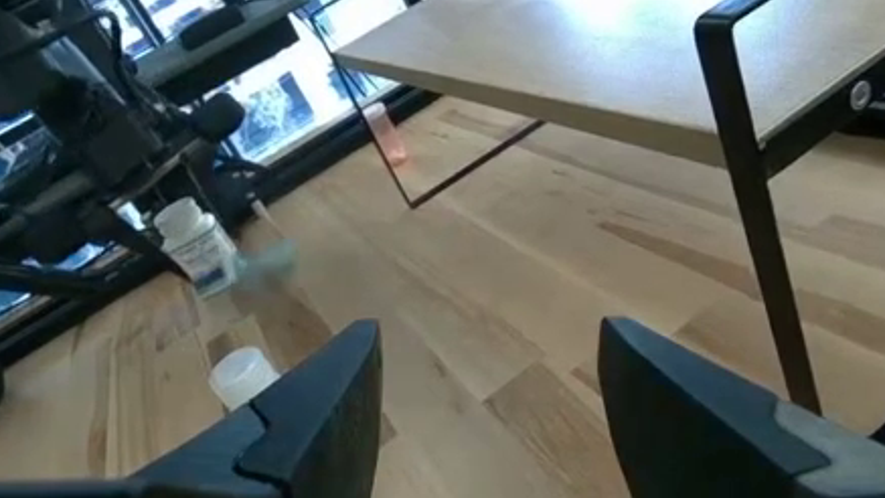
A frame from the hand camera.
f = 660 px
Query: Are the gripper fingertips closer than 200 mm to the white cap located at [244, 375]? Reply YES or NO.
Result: NO
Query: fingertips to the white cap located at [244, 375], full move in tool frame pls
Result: left by 115 mm, down by 138 mm, forward by 204 mm
